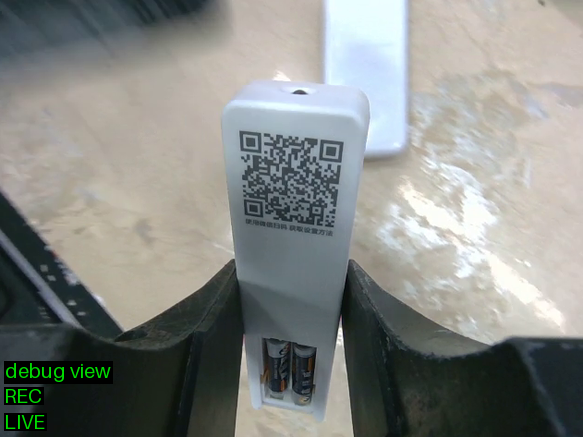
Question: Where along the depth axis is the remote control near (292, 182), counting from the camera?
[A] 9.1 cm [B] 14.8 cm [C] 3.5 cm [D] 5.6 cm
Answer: A

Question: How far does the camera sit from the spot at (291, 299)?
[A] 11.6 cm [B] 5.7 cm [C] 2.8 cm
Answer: A

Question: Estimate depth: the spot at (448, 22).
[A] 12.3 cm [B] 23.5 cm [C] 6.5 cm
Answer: B

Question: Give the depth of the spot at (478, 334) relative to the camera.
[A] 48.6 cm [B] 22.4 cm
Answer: B

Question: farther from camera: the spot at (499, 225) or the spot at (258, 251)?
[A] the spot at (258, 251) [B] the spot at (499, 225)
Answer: B

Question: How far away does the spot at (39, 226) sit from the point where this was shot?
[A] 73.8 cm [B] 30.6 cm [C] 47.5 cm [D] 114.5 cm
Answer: B

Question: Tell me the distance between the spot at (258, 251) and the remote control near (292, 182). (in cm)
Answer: 2.7 cm

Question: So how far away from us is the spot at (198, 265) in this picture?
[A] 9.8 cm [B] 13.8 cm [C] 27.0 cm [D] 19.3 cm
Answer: C

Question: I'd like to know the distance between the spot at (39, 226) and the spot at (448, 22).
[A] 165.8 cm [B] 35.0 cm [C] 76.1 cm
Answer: B

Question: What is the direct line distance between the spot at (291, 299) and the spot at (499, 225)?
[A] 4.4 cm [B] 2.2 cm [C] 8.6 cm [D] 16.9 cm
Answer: D

